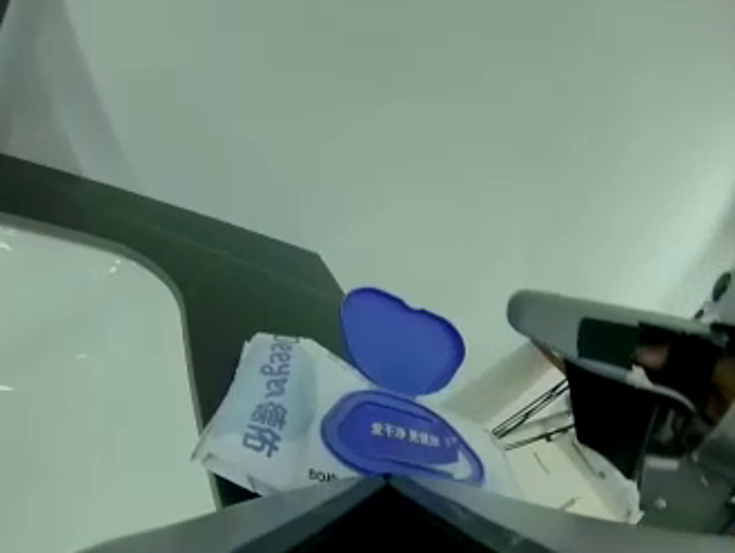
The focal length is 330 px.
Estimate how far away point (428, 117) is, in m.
0.376
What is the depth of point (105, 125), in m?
0.222
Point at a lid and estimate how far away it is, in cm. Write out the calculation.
Pixel: (402, 348)
Endpoints: (341, 320), (455, 371)
Apparent size = sqrt((455 - 341)^2 + (371 - 320)^2) = 125 px
Real size ≈ 9.9 cm
Depth = focal length * real size / apparent size = 330 * 9.9 / 125 = 26.1 cm
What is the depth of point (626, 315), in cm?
12.7
